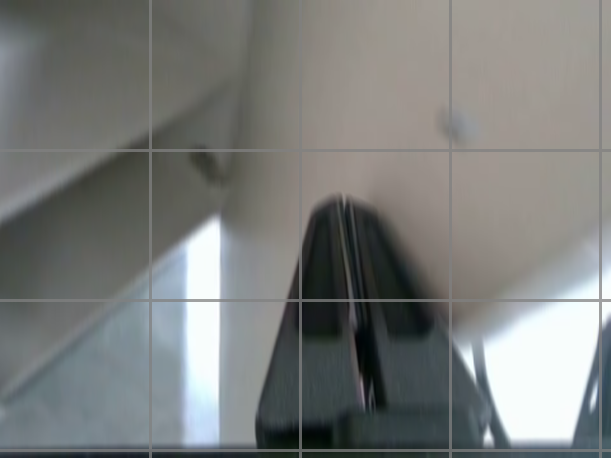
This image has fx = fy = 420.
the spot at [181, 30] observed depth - 496mm
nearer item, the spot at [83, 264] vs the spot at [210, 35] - The spot at [210, 35]
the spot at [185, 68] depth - 465mm
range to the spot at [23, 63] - 388mm
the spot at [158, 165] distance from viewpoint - 677mm
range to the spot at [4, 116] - 350mm
